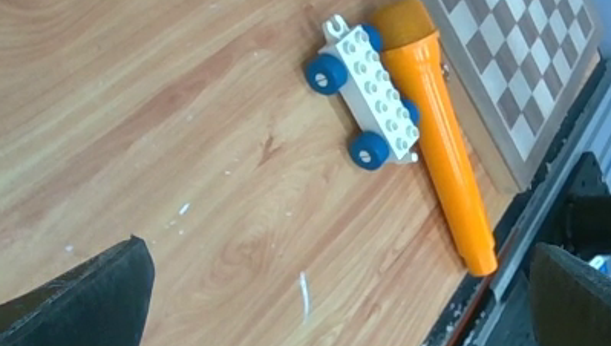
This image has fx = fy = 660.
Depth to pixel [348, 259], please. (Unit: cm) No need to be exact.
47 cm.
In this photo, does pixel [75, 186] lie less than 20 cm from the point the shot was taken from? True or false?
False.
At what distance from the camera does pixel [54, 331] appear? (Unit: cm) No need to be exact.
10 cm.
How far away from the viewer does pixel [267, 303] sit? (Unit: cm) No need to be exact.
42 cm.
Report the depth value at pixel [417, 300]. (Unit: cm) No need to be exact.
52 cm.
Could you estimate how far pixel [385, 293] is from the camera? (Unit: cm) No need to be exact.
49 cm.
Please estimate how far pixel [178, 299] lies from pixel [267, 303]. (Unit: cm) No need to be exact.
6 cm.
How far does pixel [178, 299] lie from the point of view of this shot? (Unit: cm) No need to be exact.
38 cm.
